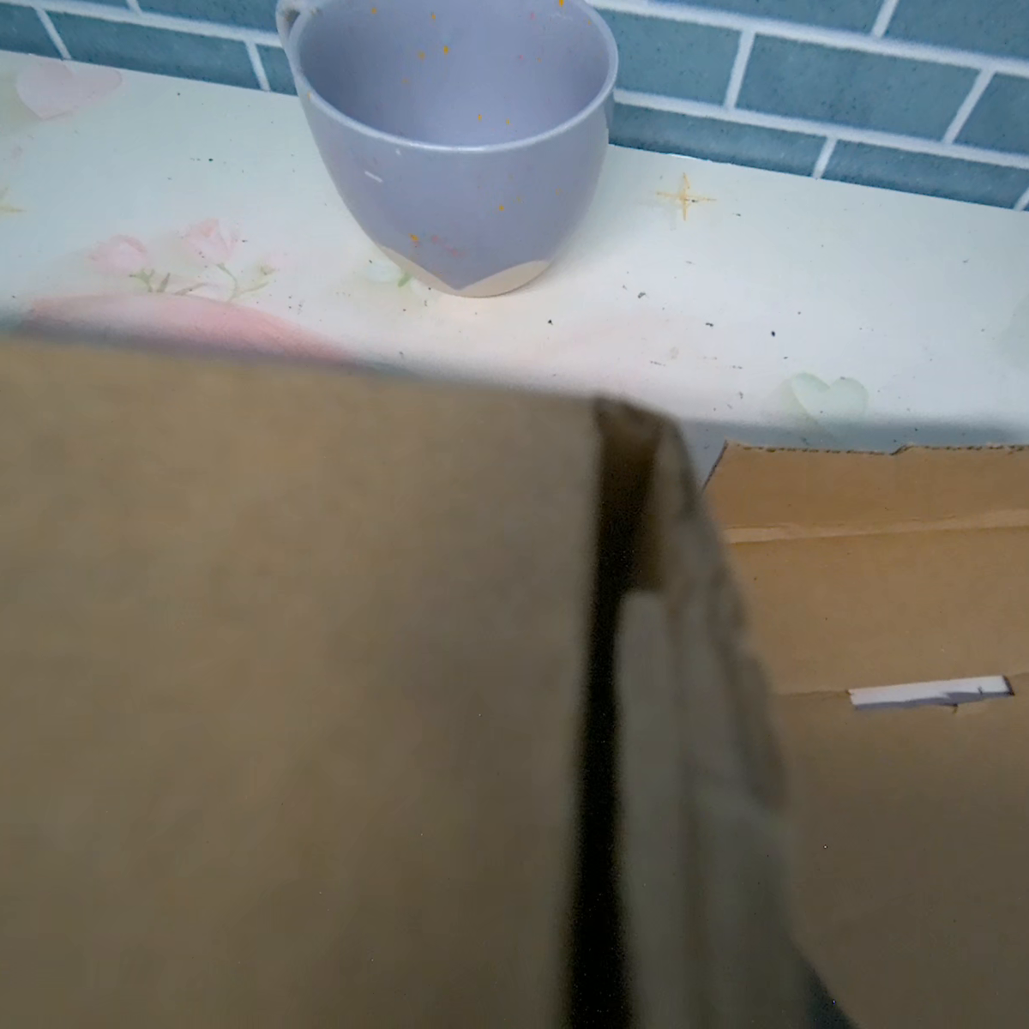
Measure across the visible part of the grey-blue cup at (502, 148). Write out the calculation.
Real span ≈ 10.2 cm
Opposite edges: (317, 148), (605, 148)
Span in the image = 605 - 317 = 288 px
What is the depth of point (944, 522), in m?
0.211
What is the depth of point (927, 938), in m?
0.165
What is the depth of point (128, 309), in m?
0.249
